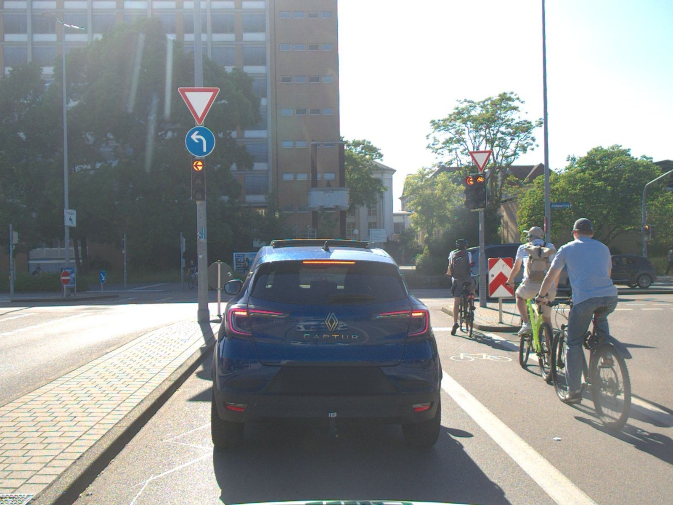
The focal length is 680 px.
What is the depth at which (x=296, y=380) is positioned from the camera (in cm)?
483

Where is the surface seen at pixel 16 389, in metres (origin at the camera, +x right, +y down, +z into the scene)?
(-3.62, 1.47, 7.63)

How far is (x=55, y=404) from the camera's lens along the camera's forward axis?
6240 millimetres

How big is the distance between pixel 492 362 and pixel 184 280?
35598 millimetres

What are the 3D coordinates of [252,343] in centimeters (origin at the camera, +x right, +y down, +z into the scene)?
(-61, 63, 491)

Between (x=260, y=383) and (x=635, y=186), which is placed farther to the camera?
(x=635, y=186)

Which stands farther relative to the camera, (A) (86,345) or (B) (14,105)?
(B) (14,105)

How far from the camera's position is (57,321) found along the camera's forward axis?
54.4 feet

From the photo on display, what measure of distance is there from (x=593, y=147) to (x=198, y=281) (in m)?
28.1

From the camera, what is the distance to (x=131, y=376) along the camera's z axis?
7622 mm

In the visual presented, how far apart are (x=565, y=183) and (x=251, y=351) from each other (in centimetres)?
4322

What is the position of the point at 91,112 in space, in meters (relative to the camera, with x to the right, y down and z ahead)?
(-18.47, -10.08, 50.80)

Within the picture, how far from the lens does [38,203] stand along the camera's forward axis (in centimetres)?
5137

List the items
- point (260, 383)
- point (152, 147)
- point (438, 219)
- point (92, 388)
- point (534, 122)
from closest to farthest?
1. point (260, 383)
2. point (92, 388)
3. point (152, 147)
4. point (534, 122)
5. point (438, 219)

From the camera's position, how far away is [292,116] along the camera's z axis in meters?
79.5

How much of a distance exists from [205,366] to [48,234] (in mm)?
48677

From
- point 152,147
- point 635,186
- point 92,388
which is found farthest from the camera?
point 152,147

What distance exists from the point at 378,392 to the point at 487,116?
63857 mm

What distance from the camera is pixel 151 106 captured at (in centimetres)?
5684

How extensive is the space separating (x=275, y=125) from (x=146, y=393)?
74.4 metres

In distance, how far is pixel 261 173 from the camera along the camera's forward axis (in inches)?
3122

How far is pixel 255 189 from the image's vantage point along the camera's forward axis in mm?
79346
